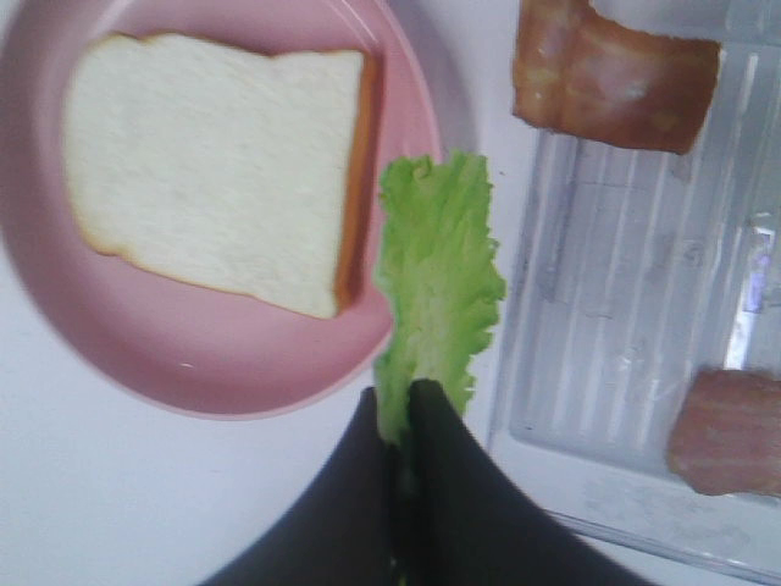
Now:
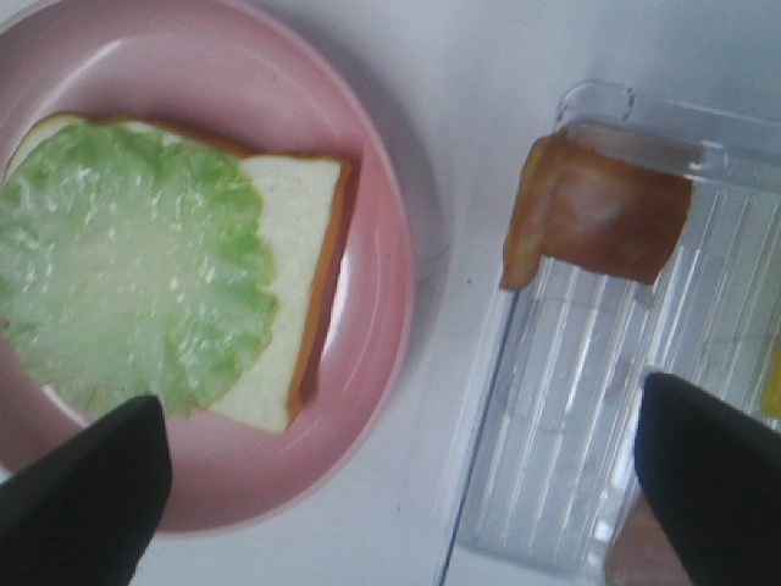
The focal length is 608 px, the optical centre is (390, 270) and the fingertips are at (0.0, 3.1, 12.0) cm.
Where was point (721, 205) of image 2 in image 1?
[753, 67]
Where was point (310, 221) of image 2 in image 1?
[339, 112]
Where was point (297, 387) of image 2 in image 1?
[342, 279]
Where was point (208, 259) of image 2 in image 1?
[247, 155]
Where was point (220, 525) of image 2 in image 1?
[257, 410]
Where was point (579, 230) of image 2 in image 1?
[607, 107]
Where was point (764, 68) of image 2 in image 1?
out of view
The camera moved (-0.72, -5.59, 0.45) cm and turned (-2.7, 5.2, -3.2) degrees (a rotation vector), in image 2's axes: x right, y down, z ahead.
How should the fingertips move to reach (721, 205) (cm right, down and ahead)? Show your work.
Match in image 1: (753, 67)
Lens distortion: small
Without the rotation = (753, 67) rotated by (2.7, -5.2, 3.2) degrees = (698, 64)
Shift in y = 64 − 205 = -141 px
Pixels from centre = 64 − 270 = -206 px
Depth = (focal length × move down − pixels from centre × move ahead) ÷ shift = (608 × (-5.59) − (-206) × 0.45) ÷ (-141) = (-3398.72 − (-92.7)) ÷ (-141) = -3306.02 ÷ (-141) = 23.4 cm
Right of the camera ≈ 12.5 cm
Down from the camera ≈ -2.5 cm
From the fingertips = (right, down, depth) − fingertips = (12.5, -2.5, 23.4) − (0.0, 3.1, 12.0) = (12.5, -5.6, 11.4) cm
If I closed now, would that point be between the fingertips? no
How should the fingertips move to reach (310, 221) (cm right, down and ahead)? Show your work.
Match in image 1: (339, 112)
Lens distortion: small
Without the rotation = (339, 112) rotated by (2.7, -5.2, 3.2) degrees = (292, 75)
Shift in y = 75 − 221 = -146 px
Pixels from centre = 75 − 270 = -195 px
Depth = (focal length × move down − pixels from centre × move ahead) ÷ shift = (608 × (-5.59) − (-195) × 0.45) ÷ (-146) = (-3398.72 − (-87.75)) ÷ (-146) = -3310.97 ÷ (-146) = 22.7 cm
Right of the camera = (x − centre x) × depth ÷ focal length = (310 − 390) × 22.7 ÷ 608 = -3.0 cm
Down from the camera = (y − centre y) × depth ÷ focal length = (221 − 270) × 22.7 ÷ 608 = -1.8 cm
From the fingertips = (right, down, depth) − fingertips = (-3.0, -1.8, 22.7) − (0.0, 3.1, 12.0) = (-3.0, -4.9, 10.7) cm
If I closed now, would that point be between the fingertips? no
